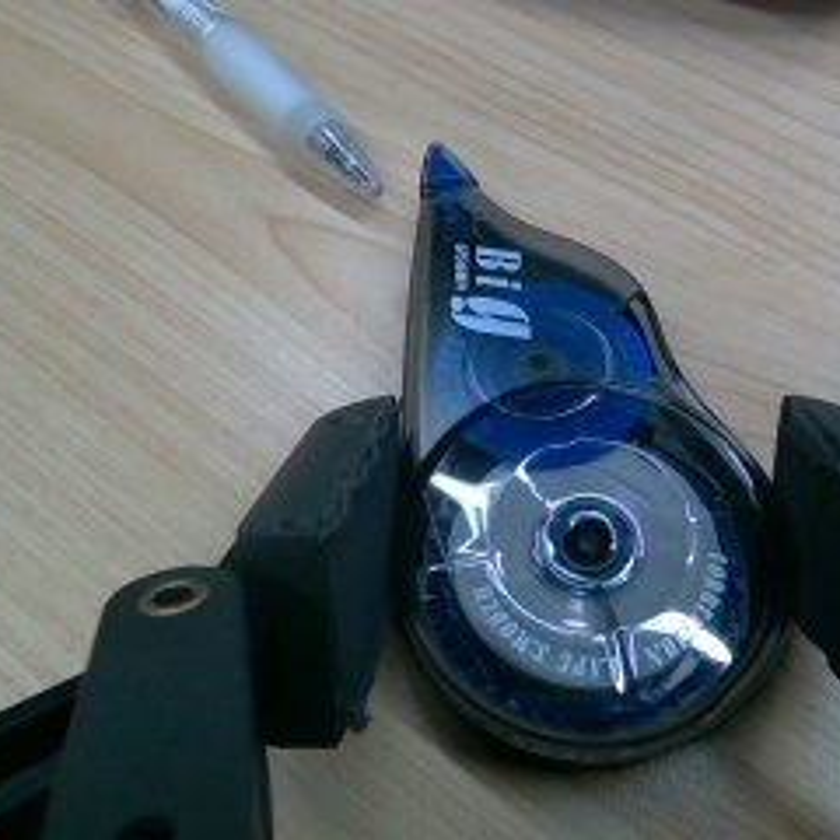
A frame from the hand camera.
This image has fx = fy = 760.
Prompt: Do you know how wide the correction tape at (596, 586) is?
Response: I'd say 3.9 centimeters.

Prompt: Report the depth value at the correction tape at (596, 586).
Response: About 8.0 centimeters.

